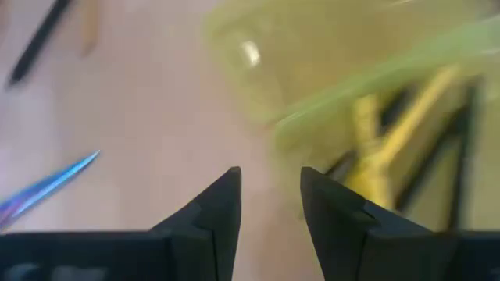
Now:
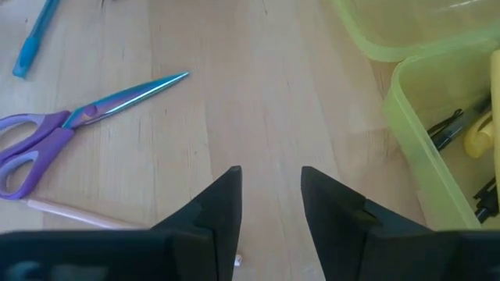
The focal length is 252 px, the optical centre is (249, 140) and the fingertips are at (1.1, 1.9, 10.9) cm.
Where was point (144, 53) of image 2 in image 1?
[56, 137]
